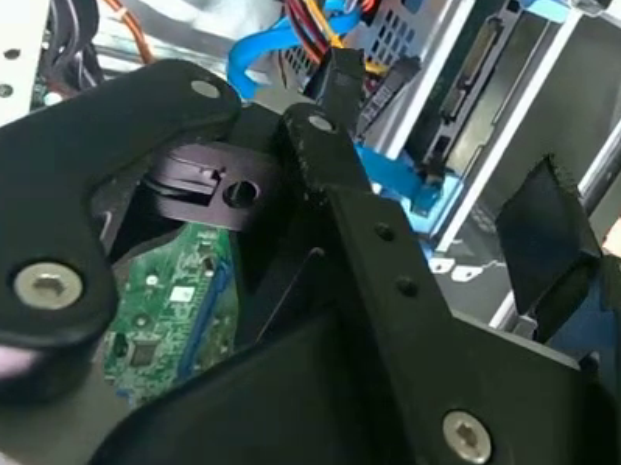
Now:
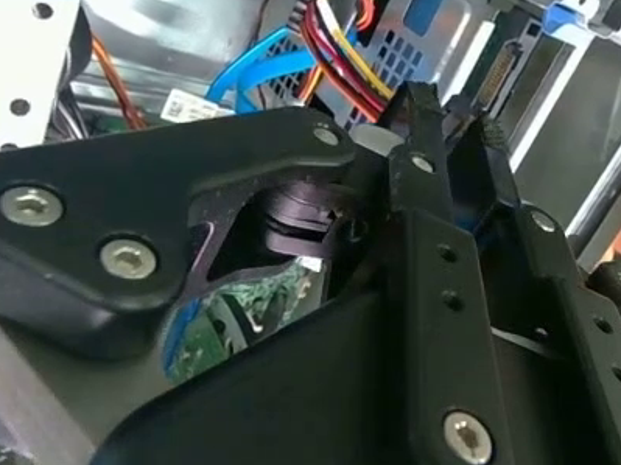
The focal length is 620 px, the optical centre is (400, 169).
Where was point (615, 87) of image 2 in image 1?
[620, 72]
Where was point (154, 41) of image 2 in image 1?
[190, 24]
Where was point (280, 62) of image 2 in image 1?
[275, 36]
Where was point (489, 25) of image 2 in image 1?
[469, 0]
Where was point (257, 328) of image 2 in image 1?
hidden
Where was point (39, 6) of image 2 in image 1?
out of view
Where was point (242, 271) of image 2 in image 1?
on the gripper
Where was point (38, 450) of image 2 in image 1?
on the gripper
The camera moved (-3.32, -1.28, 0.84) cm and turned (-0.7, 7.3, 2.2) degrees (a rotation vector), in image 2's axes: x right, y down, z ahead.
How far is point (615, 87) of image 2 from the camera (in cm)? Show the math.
In image 1: (620, 72)
Lens distortion: small
Without the rotation = (620, 72) rotated by (0.7, -7.3, -2.2) degrees = (531, 61)
Disparity in x = 531 − 615 = -84 px
Pixels from centre = 531 − 400 = 131 px
Depth = (focal length × move right − pixels from centre × move ahead) / disparity = (620 × (-3.32) − 131 × 0.84) / (-84) = (-2058.4 − 110.04) / (-84) = -2168.44 / (-84) = 25.8 cm
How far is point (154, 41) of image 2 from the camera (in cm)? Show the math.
In image 1: (190, 24)
Lens distortion: small
Without the rotation = (190, 24) rotated by (0.7, -7.3, -2.2) degrees = (91, 18)
Disparity in x = 91 − 154 = -63 px
Pixels from centre = 91 − 400 = -309 px
Depth = (focal length × move right − pixels from centre × move ahead) / disparity = (620 × (-3.32) − (-309) × 0.84) / (-63) = (-2058.4 − (-259.56)) / (-63) = -1798.84 / (-63) = 28.6 cm
